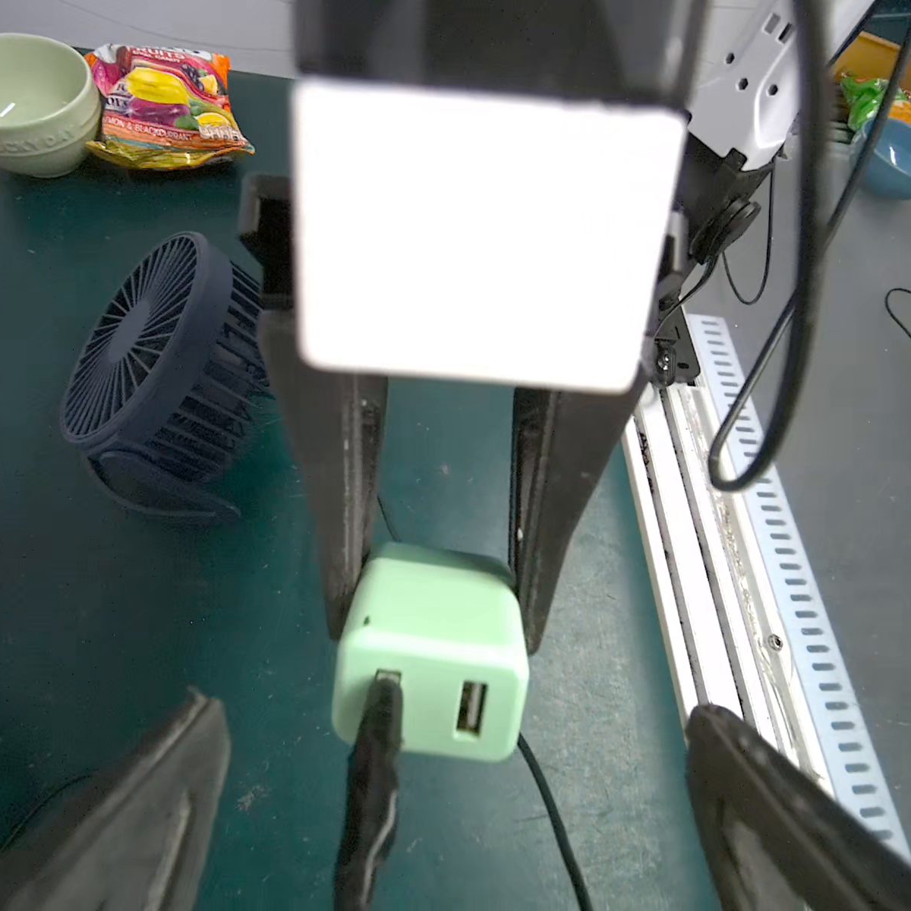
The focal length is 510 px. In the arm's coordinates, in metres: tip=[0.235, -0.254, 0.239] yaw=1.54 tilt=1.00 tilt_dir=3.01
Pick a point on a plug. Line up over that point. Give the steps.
Plug: pixel (430, 654)
Where the gripper would land: (447, 733)
Offset right in the picture ≈ -0.005 m
Offset up in the picture ≈ 0.013 m
Picture right, in the arm's axes = (cos(yaw), sin(yaw)) = (cos(1.54), sin(1.54)) = (0.031, 1.000)
Picture up, in the arm's axes = (-sin(yaw), cos(yaw)) = (-1.000, 0.031)
Move = offset right × picture right + offset up × picture up = -0.005 × (0.031, 1.000) + 0.013 × (-1.000, 0.031) = (-0.013, -0.005) m
Target = tip + move = (0.235, -0.254) + (-0.013, -0.005) = (0.222, -0.259) m
Length of the move = √((-0.013)² + (-0.005)²) = 0.014 m
Already lined up (within 0.02 m)? 0.014 < 0.02, so yes
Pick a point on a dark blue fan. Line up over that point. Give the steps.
Dark blue fan: pixel (161, 370)
Where the gripper would land: (447, 733)
Offset right in the picture ≈ -0.130 m
Offset up in the picture ≈ 0.150 m
Picture right, in the arm's axes = (cos(yaw), sin(yaw)) = (cos(1.54), sin(1.54)) = (0.031, 1.000)
Picture up, in the arm's axes = (-sin(yaw), cos(yaw)) = (-1.000, 0.031)
Move = offset right × picture right + offset up × picture up = -0.130 × (0.031, 1.000) + 0.150 × (-1.000, 0.031) = (-0.154, -0.125) m
Target = tip + move = (0.235, -0.254) + (-0.154, -0.125) = (0.081, -0.379) m
Length of the move = √((-0.154)² + (-0.125)²) = 0.198 m
Already lined up (within 0.02 m)? 0.198 ≥ 0.02, so no
